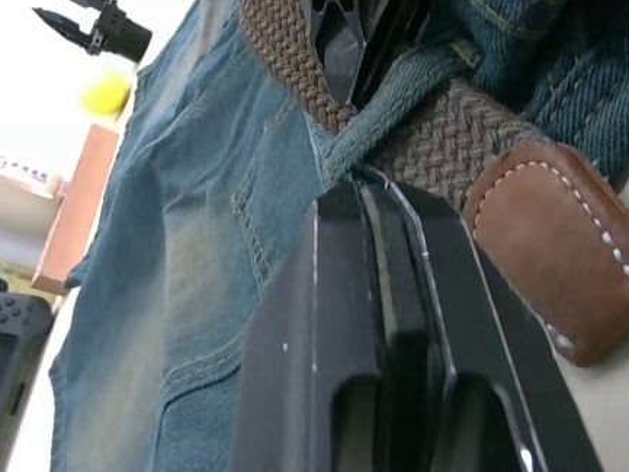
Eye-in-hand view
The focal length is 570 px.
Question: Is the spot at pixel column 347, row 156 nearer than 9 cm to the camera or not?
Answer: no

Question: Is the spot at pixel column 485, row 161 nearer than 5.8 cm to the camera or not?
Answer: no

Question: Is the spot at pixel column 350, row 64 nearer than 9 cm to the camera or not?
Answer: no

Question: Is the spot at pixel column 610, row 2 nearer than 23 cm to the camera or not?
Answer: yes

